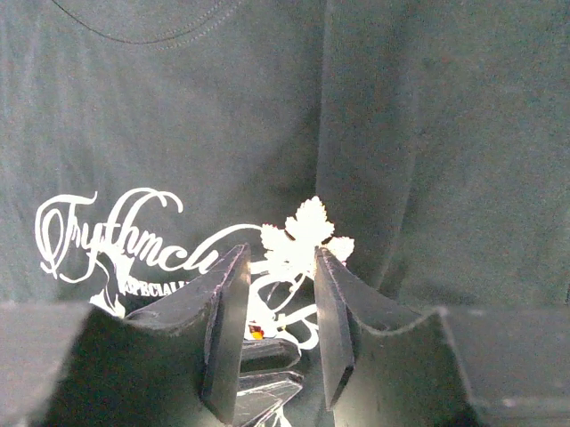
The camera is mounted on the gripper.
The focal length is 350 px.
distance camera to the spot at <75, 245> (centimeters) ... 22.9
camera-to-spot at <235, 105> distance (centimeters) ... 15.5
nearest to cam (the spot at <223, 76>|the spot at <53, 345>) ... spot at <53, 345>
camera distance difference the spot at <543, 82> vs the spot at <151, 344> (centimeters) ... 6.5
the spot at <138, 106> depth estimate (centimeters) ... 17.6
